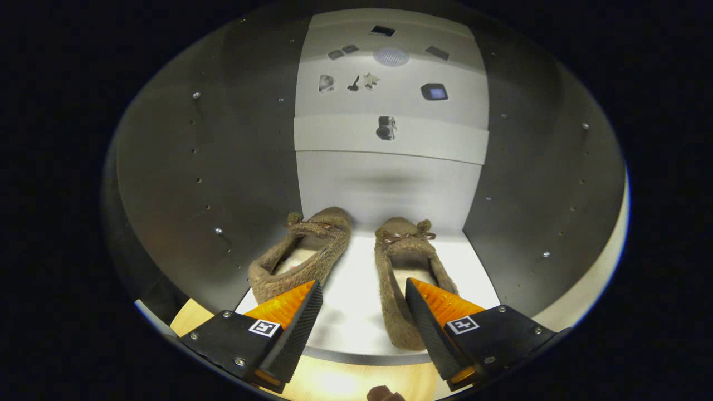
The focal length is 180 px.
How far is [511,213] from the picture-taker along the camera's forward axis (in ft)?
0.58

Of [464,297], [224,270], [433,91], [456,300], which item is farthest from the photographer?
[433,91]

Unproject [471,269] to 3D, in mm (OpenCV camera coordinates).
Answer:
(172, 111, 233)

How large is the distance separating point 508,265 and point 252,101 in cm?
39.7

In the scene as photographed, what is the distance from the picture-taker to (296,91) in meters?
0.24

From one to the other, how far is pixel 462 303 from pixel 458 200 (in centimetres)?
25.9

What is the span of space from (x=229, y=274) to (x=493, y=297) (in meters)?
0.34

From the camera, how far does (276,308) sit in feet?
0.30

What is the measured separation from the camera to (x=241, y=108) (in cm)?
14.4

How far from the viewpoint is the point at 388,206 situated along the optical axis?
13.10 inches

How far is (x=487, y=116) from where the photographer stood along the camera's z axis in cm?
21.5

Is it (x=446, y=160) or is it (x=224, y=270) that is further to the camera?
(x=446, y=160)

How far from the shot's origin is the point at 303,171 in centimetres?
31.7

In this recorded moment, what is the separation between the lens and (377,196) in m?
0.33

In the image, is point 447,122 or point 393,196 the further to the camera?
point 393,196

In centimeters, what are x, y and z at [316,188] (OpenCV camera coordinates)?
(-8.4, -4.1, 33.2)

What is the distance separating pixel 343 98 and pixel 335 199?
20.9cm
